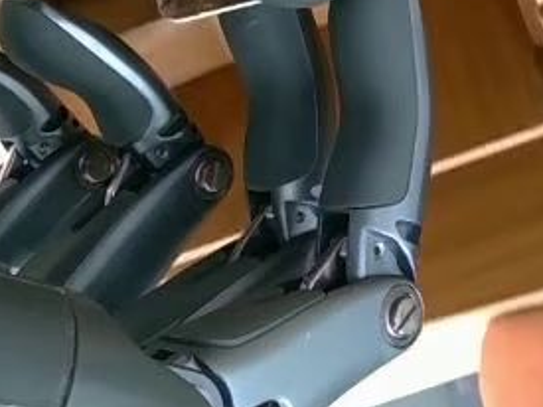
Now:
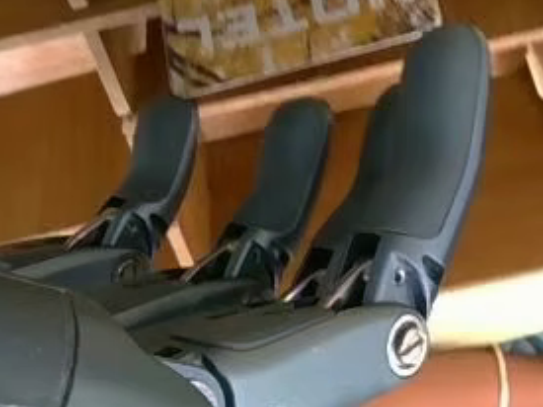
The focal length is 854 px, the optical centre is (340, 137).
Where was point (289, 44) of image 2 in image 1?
out of view
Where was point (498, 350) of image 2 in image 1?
out of view
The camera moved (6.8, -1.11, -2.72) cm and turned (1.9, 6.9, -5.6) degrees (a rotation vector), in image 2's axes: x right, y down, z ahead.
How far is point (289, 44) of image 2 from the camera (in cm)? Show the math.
In image 1: out of view, so can't triangulate
Depth by eye ≈ 16.6 cm
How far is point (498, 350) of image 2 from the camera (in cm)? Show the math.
In image 1: out of view, so can't triangulate
Depth by eye ≈ 61.1 cm
